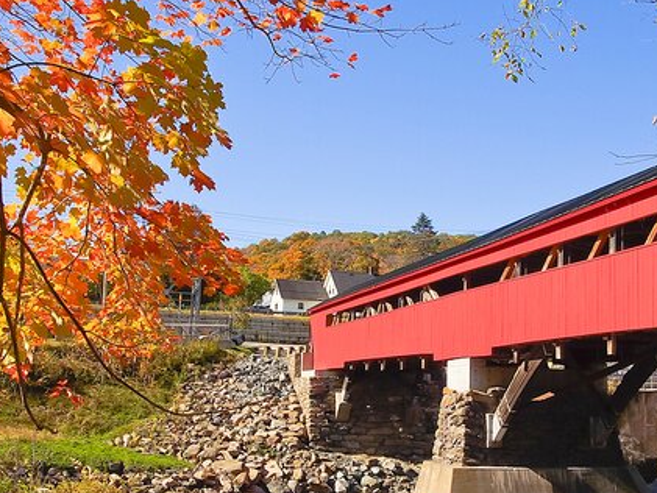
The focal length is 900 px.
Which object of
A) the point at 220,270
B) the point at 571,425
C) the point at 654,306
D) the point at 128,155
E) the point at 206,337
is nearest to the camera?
the point at 128,155

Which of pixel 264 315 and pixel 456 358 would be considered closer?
pixel 456 358

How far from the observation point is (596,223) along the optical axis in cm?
1249

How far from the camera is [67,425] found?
968 inches

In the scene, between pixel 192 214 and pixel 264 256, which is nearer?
pixel 192 214

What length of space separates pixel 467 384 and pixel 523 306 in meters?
2.26

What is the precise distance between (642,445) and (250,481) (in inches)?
475

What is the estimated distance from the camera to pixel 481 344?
1537 centimetres

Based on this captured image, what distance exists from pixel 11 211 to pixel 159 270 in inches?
51.7

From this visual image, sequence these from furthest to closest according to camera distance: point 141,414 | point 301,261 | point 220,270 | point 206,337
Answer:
1. point 301,261
2. point 206,337
3. point 141,414
4. point 220,270

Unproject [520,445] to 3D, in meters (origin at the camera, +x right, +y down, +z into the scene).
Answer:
(3.29, 3.42, 15.20)

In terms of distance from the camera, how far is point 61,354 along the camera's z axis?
89.3 ft

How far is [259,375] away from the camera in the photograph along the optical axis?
29.1 meters

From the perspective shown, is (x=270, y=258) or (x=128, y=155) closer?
(x=128, y=155)

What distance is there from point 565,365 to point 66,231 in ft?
37.9

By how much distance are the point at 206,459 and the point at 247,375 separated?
7.80m

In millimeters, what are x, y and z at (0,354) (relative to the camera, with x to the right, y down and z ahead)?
(-1269, 424, 3604)

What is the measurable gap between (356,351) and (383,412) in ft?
11.1

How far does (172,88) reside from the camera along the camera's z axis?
9.32 ft

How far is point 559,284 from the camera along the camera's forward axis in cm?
1313

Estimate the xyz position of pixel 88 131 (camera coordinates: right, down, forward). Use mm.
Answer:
(-755, -360, 2937)

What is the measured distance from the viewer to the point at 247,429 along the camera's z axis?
2425cm

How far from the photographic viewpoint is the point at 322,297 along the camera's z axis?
5828 centimetres
